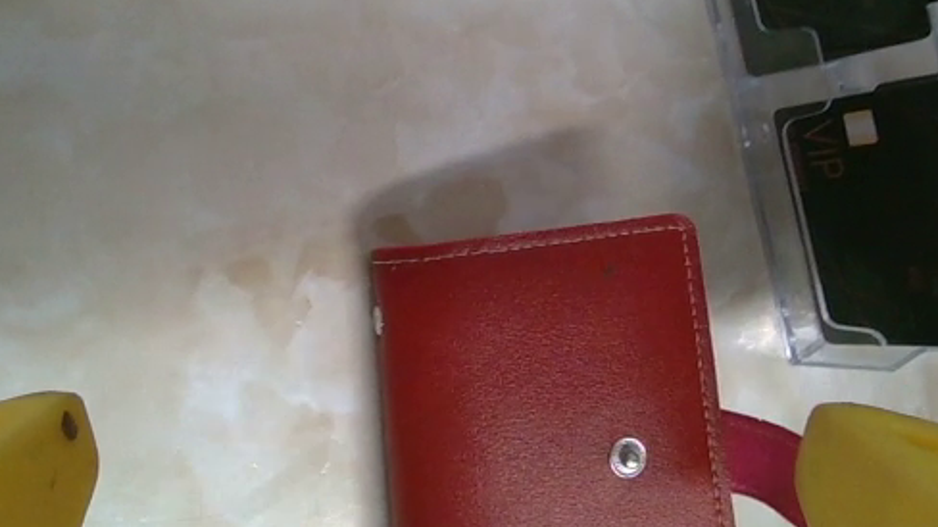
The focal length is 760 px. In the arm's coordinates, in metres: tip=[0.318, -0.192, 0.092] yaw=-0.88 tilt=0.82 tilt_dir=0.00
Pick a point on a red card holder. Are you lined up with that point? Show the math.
Red card holder: at (541, 351)
Spot straight below the gripper: (235, 367)
Offset right in the image: about 0.058 m
Offset up in the image: about 0.003 m
Image right, in the arm's axes = (cos(yaw), sin(yaw)) = (cos(-0.88), sin(-0.88)) = (0.637, -0.771)
Image up, in the arm's axes = (-sin(yaw), cos(yaw)) = (0.771, 0.637)
Move = offset right * image right + offset up * image up = 0.058 * (0.637, -0.771) + 0.003 * (0.771, 0.637) = (0.039, -0.043) m
Target = tip + move = (0.318, -0.192) + (0.039, -0.043) = (0.357, -0.235) m
Length of the move = sqrt(0.039^2 + (-0.043)^2) = 0.058 m
Lined up (within 0.02 m)? 0.058 >= 0.02, so no
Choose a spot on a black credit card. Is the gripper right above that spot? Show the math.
Black credit card: at (896, 225)
Spot straight below the gripper: (235, 367)
Offset right in the image: about 0.201 m
Offset up in the image: about 0.035 m
Image right, in the arm's axes = (cos(yaw), sin(yaw)) = (cos(-0.88), sin(-0.88)) = (0.637, -0.771)
Image up, in the arm's axes = (-sin(yaw), cos(yaw)) = (0.771, 0.637)
Move = offset right * image right + offset up * image up = 0.201 * (0.637, -0.771) + 0.035 * (0.771, 0.637) = (0.155, -0.133) m
Target = tip + move = (0.318, -0.192) + (0.155, -0.133) = (0.473, -0.325) m
Length of the move = sqrt(0.155^2 + (-0.133)^2) = 0.204 m
Lined up (within 0.02 m)? 0.204 >= 0.02, so no
